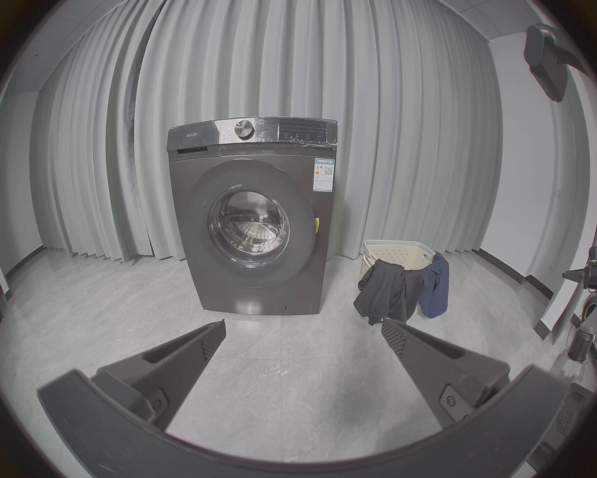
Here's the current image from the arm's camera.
<question>Do you think the spot at pixel (263, 308) or the spot at pixel (277, 162) is closer to the camera?</question>
<answer>The spot at pixel (277, 162).</answer>
<question>In terms of distance from the camera, does the spot at pixel (373, 203) exceed the spot at pixel (340, 295)?</question>
<answer>Yes.</answer>
<question>For this image, determine the depth of the spot at pixel (378, 125). Roughly is fine. Write numbers in words.</question>
<answer>Ninety-three centimetres.</answer>
<question>distance from the spot at pixel (277, 162) to the spot at pixel (317, 362)? Roughly is fine. Write numbers in words.</question>
<answer>Seventy-five centimetres.</answer>
